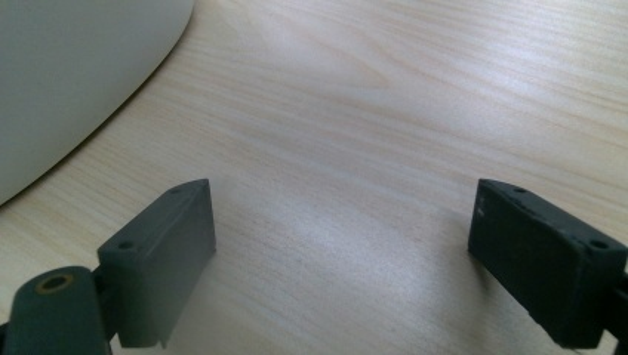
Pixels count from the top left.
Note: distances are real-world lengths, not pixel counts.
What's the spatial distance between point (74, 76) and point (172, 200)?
8.1 cm
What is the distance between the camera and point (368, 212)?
11.2 cm
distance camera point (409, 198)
11.4 cm
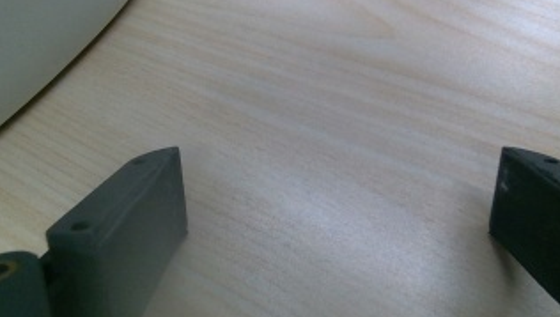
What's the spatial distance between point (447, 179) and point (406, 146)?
1.5 cm
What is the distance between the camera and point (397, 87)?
12.5 cm
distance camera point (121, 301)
6.7 cm
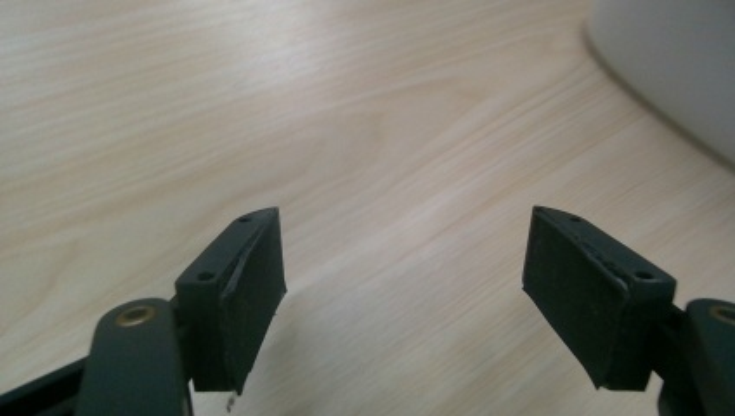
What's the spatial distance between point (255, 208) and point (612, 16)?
19.8 cm
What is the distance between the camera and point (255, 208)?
14.4 cm
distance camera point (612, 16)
18.9 cm
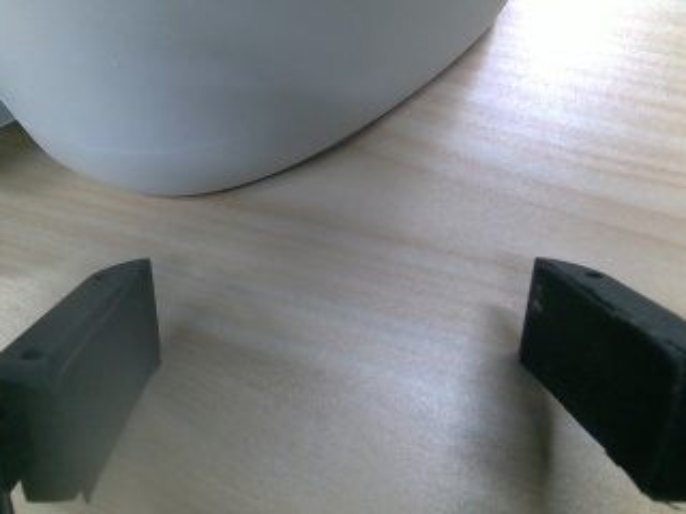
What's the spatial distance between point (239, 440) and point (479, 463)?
5.0 cm
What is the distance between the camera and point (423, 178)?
13.3 cm
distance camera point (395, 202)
12.8 cm
